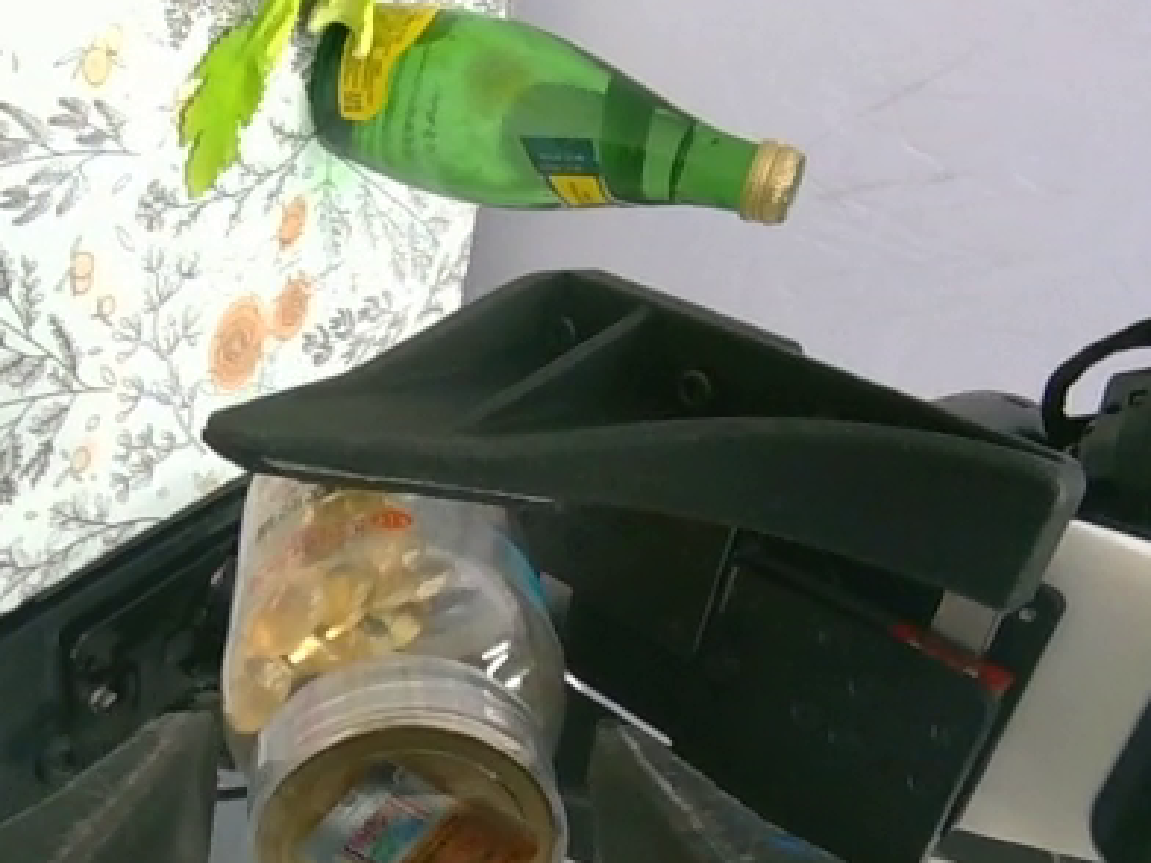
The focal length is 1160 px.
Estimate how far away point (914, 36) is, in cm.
55.2
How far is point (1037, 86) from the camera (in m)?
0.539
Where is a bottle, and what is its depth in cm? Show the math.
Location: (477, 110)
Opposite edges: (316, 68), (795, 188)
Size in the image = √((795 - 316)² + (188 - 68)²) = 494 px
Real size ≈ 18.7 cm
Distance = focal length × real size / size in the image = 1160 × 18.7 / 494 = 43.9 cm
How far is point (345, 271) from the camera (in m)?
0.531
